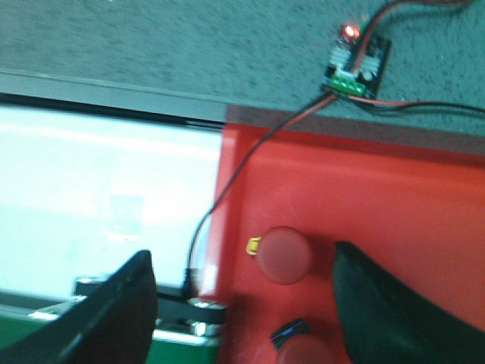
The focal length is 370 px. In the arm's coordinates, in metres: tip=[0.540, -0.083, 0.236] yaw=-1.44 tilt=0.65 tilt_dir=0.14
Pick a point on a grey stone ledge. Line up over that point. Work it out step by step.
Grey stone ledge: at (151, 38)
Going straight down, the gripper lands at: (251, 281)
Error right in the image ≈ -0.063 m
Error up in the image ≈ 0.162 m
Image right, in the arm's axes = (cos(yaw), sin(yaw)) = (cos(-1.44), sin(-1.44)) = (0.130, -0.991)
Image up, in the arm's axes = (-sin(yaw), cos(yaw)) = (0.991, 0.130)
Move = error right × image right + error up × image up = -0.063 × (0.130, -0.991) + 0.162 × (0.991, 0.130) = (0.152, 0.083) m
Target = tip + move = (0.540, -0.083) + (0.152, 0.083) = (0.692, 0.000) m
Length of the move = √(0.152² + 0.083²) = 0.173 m
Lined up to begin with (within 0.02 m)? 0.173 ≥ 0.02, so no
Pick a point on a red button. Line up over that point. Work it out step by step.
Red button: at (284, 254)
Going straight down, the gripper lands at: (251, 281)
Error right in the image ≈ 0.022 m
Error up in the image ≈ 0.016 m
Image right, in the arm's axes = (cos(yaw), sin(yaw)) = (cos(-1.44), sin(-1.44)) = (0.130, -0.991)
Image up, in the arm's axes = (-sin(yaw), cos(yaw)) = (0.991, 0.130)
Move = error right × image right + error up × image up = 0.022 × (0.130, -0.991) + 0.016 × (0.991, 0.130) = (0.019, -0.020) m
Target = tip + move = (0.540, -0.083) + (0.019, -0.020) = (0.559, -0.103) m
Length of the move = √(0.019² + (-0.020)²) = 0.028 m
Lined up to begin with (within 0.02 m)? 0.028 ≥ 0.02, so no
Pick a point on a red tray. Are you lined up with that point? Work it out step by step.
Red tray: at (364, 205)
Going straight down, the gripper lands at: (251, 281)
Error right in the image ≈ 0.099 m
Error up in the image ≈ 0.061 m
Image right, in the arm's axes = (cos(yaw), sin(yaw)) = (cos(-1.44), sin(-1.44)) = (0.130, -0.991)
Image up, in the arm's axes = (-sin(yaw), cos(yaw)) = (0.991, 0.130)
Move = error right × image right + error up × image up = 0.099 × (0.130, -0.991) + 0.061 × (0.991, 0.130) = (0.073, -0.090) m
Target = tip + move = (0.540, -0.083) + (0.073, -0.090) = (0.613, -0.173) m
Length of the move = √(0.073² + (-0.090)²) = 0.116 m
Lined up (within 0.02 m)? 0.116 ≥ 0.02, so no
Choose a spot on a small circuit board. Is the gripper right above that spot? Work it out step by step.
Small circuit board: at (356, 65)
Going straight down, the gripper lands at: (251, 281)
Error right in the image ≈ 0.069 m
Error up in the image ≈ 0.127 m
Image right, in the arm's axes = (cos(yaw), sin(yaw)) = (cos(-1.44), sin(-1.44)) = (0.130, -0.991)
Image up, in the arm's axes = (-sin(yaw), cos(yaw)) = (0.991, 0.130)
Move = error right × image right + error up × image up = 0.069 × (0.130, -0.991) + 0.127 × (0.991, 0.130) = (0.135, -0.052) m
Target = tip + move = (0.540, -0.083) + (0.135, -0.052) = (0.675, -0.135) m
Length of the move = √(0.135² + (-0.052)²) = 0.145 m
Lined up (within 0.02 m)? 0.145 ≥ 0.02, so no
